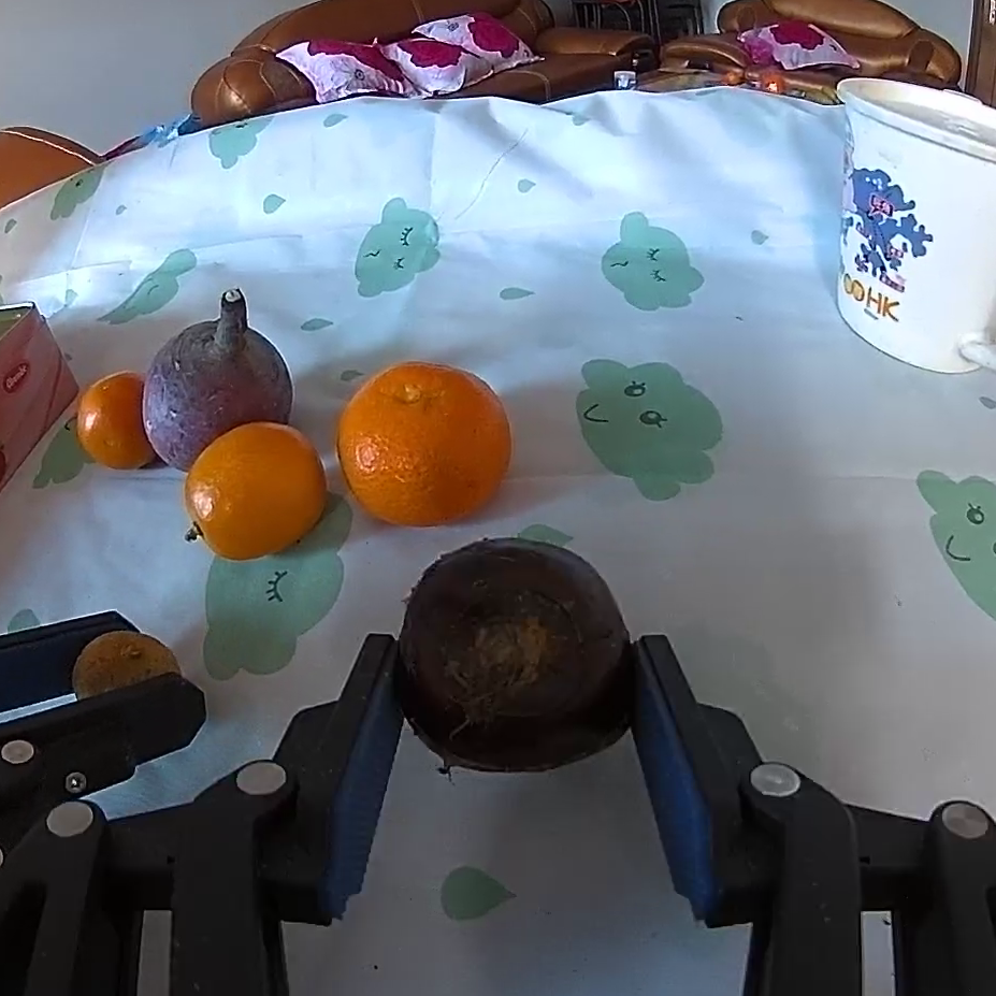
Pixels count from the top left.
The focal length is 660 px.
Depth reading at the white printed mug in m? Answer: 0.164m.
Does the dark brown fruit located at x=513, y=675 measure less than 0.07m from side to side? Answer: Yes.
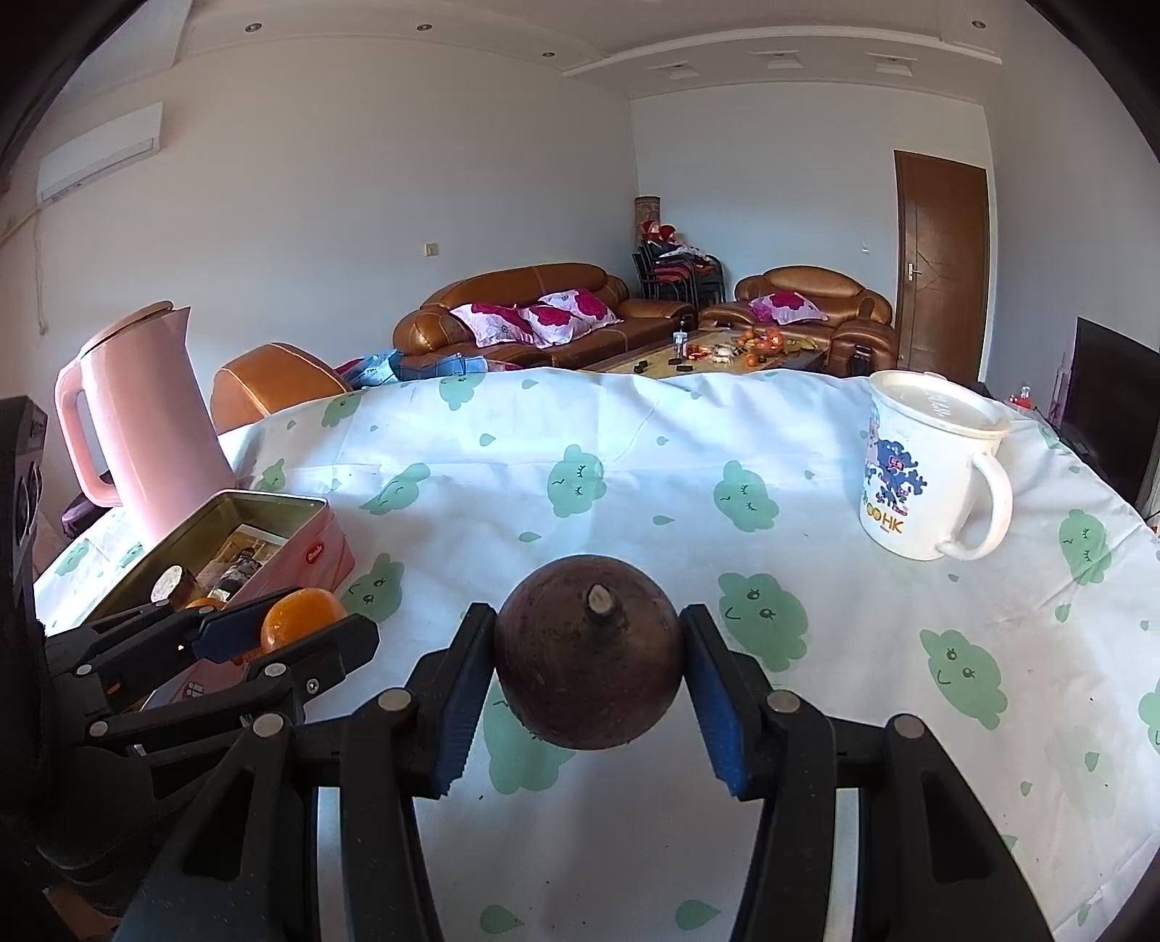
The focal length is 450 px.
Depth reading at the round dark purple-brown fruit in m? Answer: 0.092m.
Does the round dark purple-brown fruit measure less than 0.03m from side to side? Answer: No.
